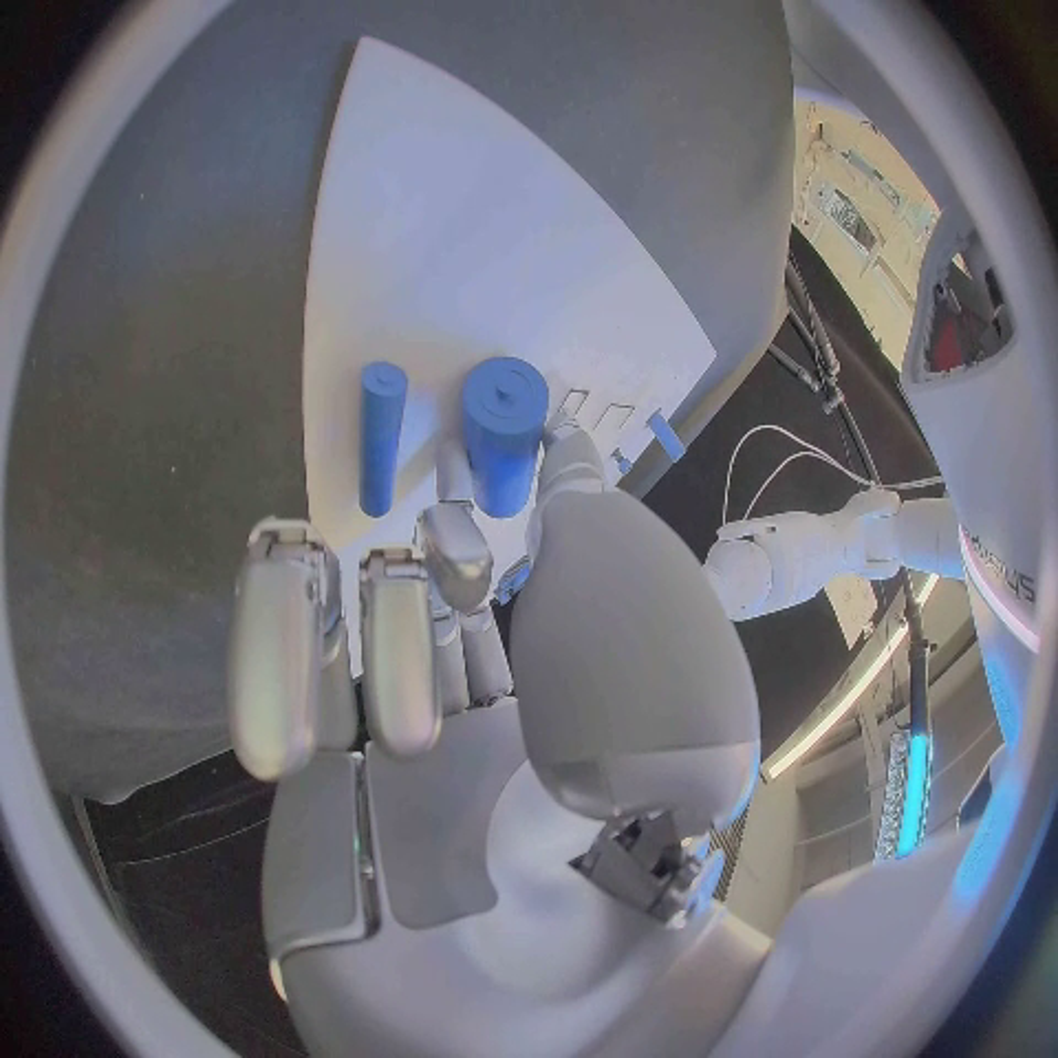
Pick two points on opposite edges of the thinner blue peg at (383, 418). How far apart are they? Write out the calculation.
Actual size ≈ 4.9 cm
Opposite edges: (380, 517), (385, 362)
Size in pixels = √((385 − 380)² + (517 − 362)²) = 155 px
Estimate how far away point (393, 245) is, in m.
0.06
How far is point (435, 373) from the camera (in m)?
0.10
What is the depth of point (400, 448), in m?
0.11
